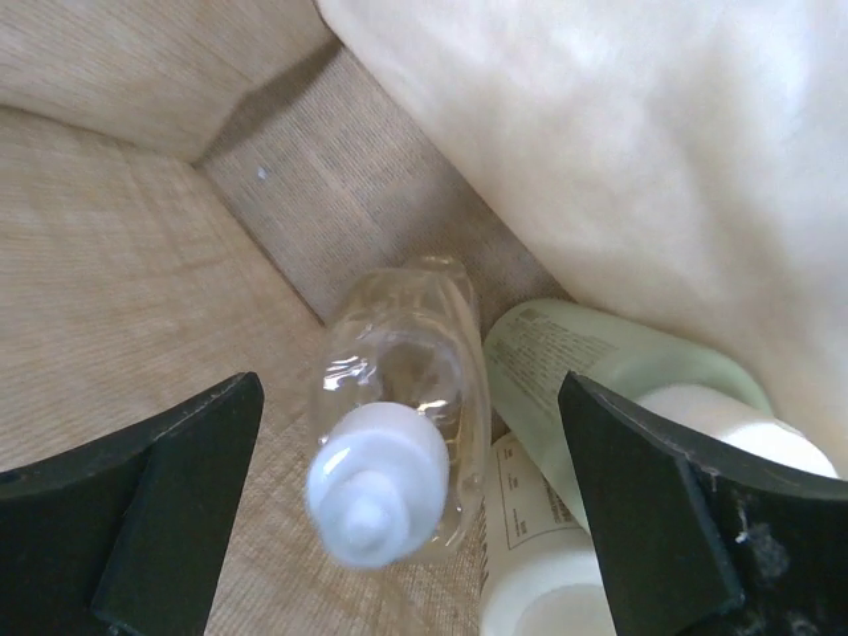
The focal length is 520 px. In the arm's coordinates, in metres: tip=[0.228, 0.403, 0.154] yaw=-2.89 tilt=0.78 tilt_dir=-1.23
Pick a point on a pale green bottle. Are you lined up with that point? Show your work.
Pale green bottle: pixel (583, 350)
Where the gripper would land, going straight down: (409, 386)
Offset right in the image ≈ 0.056 m
Offset up in the image ≈ 0.005 m
Image right, in the arm's axes = (cos(yaw), sin(yaw)) = (cos(-2.89), sin(-2.89)) = (-0.969, -0.249)
Image up, in the arm's axes = (-sin(yaw), cos(yaw)) = (0.249, -0.969)
Move = offset right · image right + offset up · image up = 0.056 · (-0.969, -0.249) + 0.005 · (0.249, -0.969) = (-0.053, -0.019) m
Target = tip + move = (0.228, 0.403) + (-0.053, -0.019) = (0.175, 0.384) m
Distance to move = √((-0.053)² + (-0.019)²) = 0.056 m
Lined up (within 0.02 m)? 0.056 ≥ 0.02, so no
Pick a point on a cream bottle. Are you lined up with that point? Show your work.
Cream bottle: pixel (537, 583)
Where the gripper would land, going straight down: (409, 386)
Offset right in the image ≈ 0.039 m
Offset up in the image ≈ -0.068 m
Image right, in the arm's axes = (cos(yaw), sin(yaw)) = (cos(-2.89), sin(-2.89)) = (-0.969, -0.249)
Image up, in the arm's axes = (-sin(yaw), cos(yaw)) = (0.249, -0.969)
Move = offset right · image right + offset up · image up = 0.039 · (-0.969, -0.249) + (-0.068) · (0.249, -0.969) = (-0.055, 0.056) m
Target = tip + move = (0.228, 0.403) + (-0.055, 0.056) = (0.173, 0.459) m
Distance to move = √((-0.055)² + 0.056²) = 0.078 m
Lined up (within 0.02 m)? 0.078 ≥ 0.02, so no
